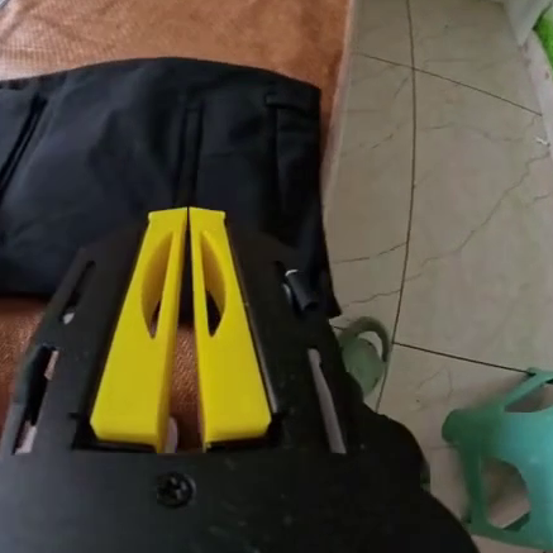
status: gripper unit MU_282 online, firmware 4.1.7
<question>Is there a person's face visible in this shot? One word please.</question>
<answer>No</answer>
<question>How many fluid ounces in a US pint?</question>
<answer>16 fluid ounces</answer>
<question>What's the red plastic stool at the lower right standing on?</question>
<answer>The stool is actually green, and it's standing on the tiled floor.</answer>
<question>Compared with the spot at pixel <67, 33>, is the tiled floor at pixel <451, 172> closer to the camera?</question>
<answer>nope</answer>
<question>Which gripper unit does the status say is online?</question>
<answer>The status says gripper unit MU_282 is online.</answer>
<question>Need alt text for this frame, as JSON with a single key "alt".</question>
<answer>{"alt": "Wrist-camera view of a gripper over folded dark fabric on a brown surface, with a floor beside it"}</answer>
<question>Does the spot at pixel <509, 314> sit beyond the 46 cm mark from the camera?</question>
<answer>yep</answer>
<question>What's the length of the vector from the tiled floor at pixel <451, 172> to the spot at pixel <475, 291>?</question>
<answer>33.3 cm</answer>
